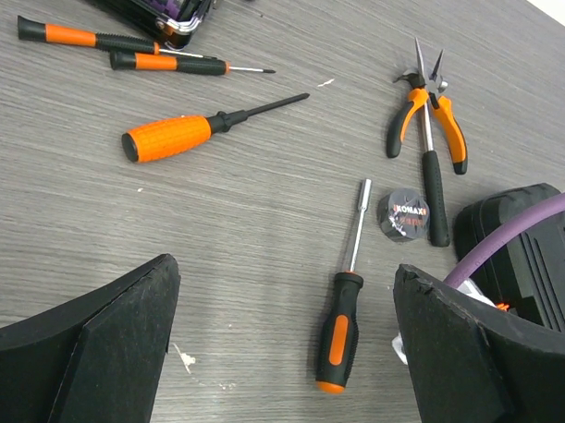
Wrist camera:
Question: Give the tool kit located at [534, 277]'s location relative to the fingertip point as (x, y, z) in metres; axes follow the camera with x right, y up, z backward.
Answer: 0.238, -0.035, -0.237

